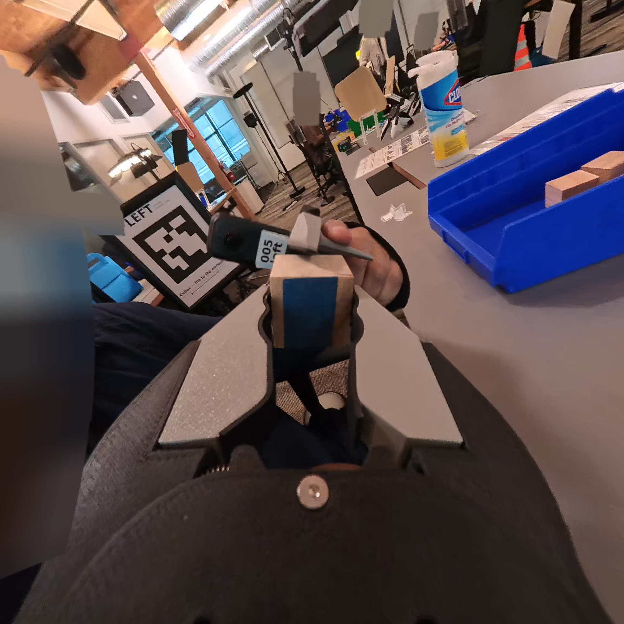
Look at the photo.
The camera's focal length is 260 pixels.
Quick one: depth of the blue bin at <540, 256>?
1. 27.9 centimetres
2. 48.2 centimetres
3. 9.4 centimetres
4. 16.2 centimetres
1. 27.9 centimetres

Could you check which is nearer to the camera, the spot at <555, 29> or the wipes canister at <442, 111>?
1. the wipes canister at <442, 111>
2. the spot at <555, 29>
1. the wipes canister at <442, 111>

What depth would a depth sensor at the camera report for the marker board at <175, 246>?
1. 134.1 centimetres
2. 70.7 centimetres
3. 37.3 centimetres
2. 70.7 centimetres

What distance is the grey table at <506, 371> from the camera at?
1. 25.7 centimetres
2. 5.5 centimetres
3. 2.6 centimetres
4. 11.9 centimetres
1. 25.7 centimetres

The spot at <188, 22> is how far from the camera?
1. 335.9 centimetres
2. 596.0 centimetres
1. 335.9 centimetres

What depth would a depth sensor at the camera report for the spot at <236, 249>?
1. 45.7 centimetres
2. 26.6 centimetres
2. 26.6 centimetres

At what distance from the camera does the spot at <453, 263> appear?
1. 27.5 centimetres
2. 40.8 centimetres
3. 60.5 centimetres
2. 40.8 centimetres

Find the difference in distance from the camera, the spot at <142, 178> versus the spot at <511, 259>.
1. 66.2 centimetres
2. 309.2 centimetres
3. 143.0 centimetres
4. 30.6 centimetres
3. 143.0 centimetres

